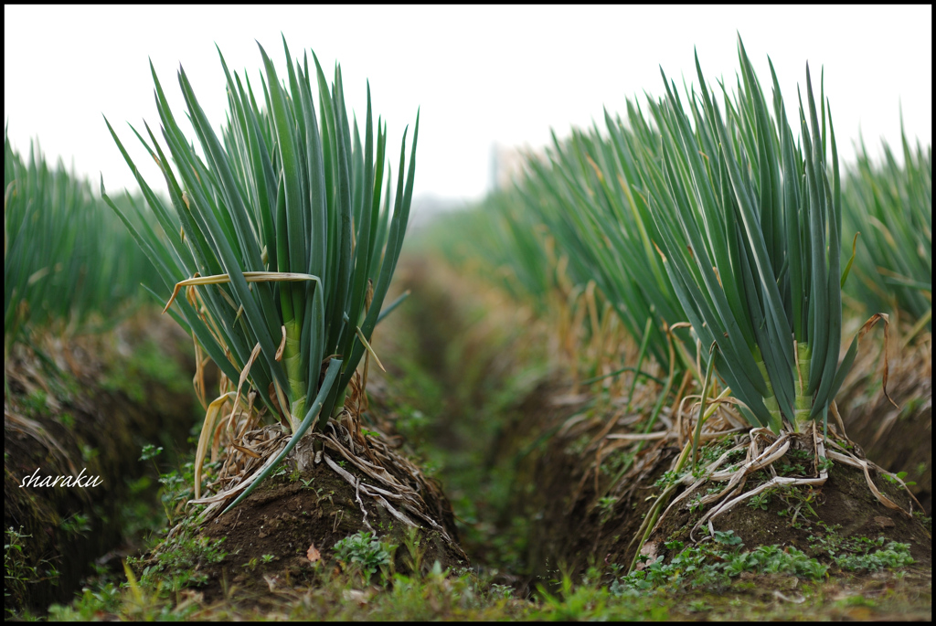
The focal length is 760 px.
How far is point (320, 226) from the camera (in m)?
0.962
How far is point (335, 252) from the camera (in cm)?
100.3
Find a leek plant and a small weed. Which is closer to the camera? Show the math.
Leek plant: at (277, 241), depth ≈ 96.8 cm
Small weed: at (363, 553), depth ≈ 86.8 cm
Comparison: 86.8 < 96.8
Closer: small weed
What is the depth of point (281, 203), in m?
0.962
